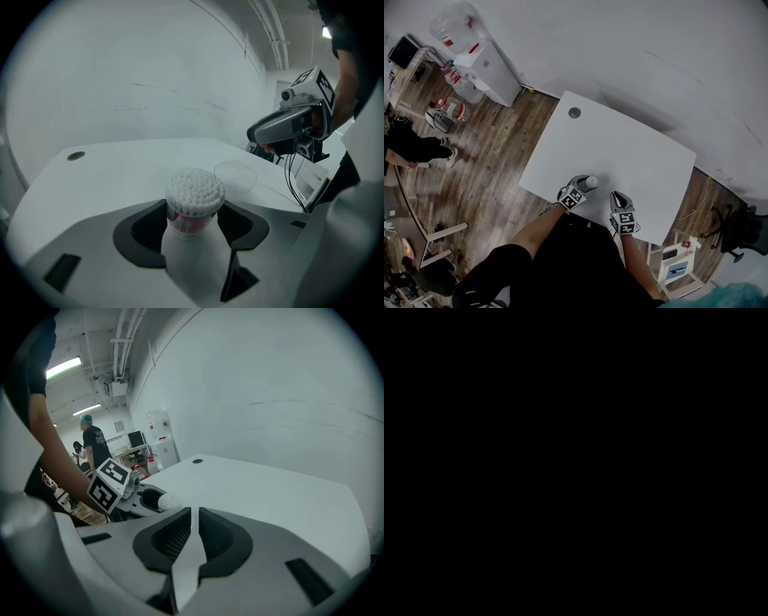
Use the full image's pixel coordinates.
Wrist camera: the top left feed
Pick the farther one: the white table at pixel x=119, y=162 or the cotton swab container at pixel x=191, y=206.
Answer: the white table
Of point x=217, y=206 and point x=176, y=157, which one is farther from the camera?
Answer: point x=176, y=157
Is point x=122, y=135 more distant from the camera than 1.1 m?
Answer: no
